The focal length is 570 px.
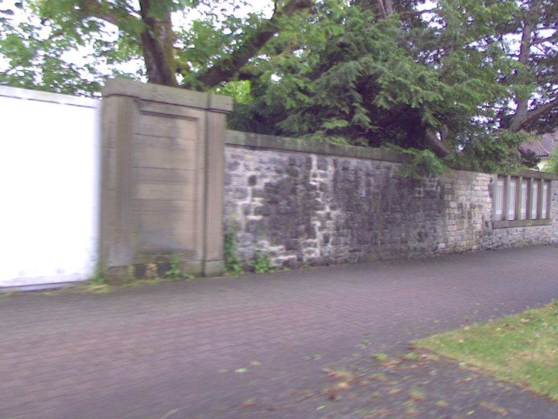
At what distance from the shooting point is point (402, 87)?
12355 mm

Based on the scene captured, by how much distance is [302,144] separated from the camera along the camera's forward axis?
31.0 feet

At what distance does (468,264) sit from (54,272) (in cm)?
787

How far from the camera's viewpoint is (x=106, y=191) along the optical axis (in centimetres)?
695

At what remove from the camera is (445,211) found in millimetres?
13086

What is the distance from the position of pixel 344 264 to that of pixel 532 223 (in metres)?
9.78

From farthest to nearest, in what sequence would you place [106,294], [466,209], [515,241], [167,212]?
[515,241]
[466,209]
[167,212]
[106,294]

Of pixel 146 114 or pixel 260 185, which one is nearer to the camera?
pixel 146 114

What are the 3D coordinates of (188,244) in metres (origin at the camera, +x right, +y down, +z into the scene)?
(-1.24, 0.46, 7.76)

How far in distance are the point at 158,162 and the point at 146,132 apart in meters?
0.41

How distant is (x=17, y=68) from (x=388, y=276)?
7.45 meters

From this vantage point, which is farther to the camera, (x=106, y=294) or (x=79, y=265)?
(x=79, y=265)

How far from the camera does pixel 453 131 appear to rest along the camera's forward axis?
1498cm

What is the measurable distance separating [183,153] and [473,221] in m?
8.98

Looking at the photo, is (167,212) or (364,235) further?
(364,235)

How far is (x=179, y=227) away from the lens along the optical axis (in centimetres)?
767

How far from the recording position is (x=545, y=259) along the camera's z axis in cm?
1302

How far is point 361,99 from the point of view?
1320 centimetres

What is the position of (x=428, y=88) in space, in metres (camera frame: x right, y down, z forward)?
(3.08, -2.40, 11.98)

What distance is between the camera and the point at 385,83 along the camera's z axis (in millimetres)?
11133

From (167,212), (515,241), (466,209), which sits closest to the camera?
(167,212)

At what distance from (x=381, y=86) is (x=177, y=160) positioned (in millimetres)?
6331

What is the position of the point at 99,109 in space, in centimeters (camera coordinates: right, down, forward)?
(-225, -120, 703)
